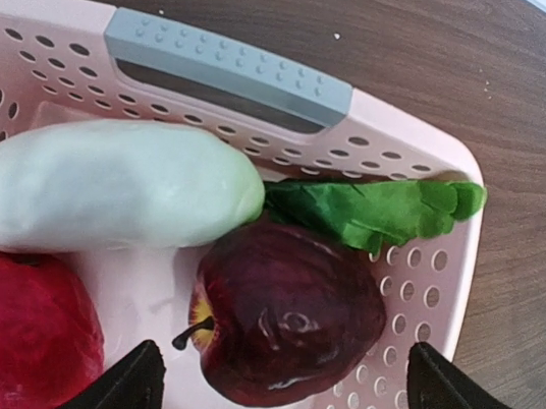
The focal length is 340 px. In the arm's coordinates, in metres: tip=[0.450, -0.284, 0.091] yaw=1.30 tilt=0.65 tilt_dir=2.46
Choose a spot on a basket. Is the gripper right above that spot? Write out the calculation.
Basket: pixel (36, 59)
Going straight down, the gripper lands at: (279, 357)
Error right in the image ≈ -0.095 m
Error up in the image ≈ 0.101 m
Image right, in the arm's axes = (cos(yaw), sin(yaw)) = (cos(1.30), sin(1.30)) = (0.267, 0.964)
Image up, in the arm's axes = (-sin(yaw), cos(yaw)) = (-0.964, 0.267)
Move = error right * image right + error up * image up = -0.095 * (0.267, 0.964) + 0.101 * (-0.964, 0.267) = (-0.123, -0.065) m
Target = tip + move = (0.450, -0.284) + (-0.123, -0.065) = (0.327, -0.349) m
Length of the move = sqrt((-0.123)^2 + (-0.065)^2) = 0.139 m
Lined up (within 0.02 m)? 0.139 >= 0.02, so no
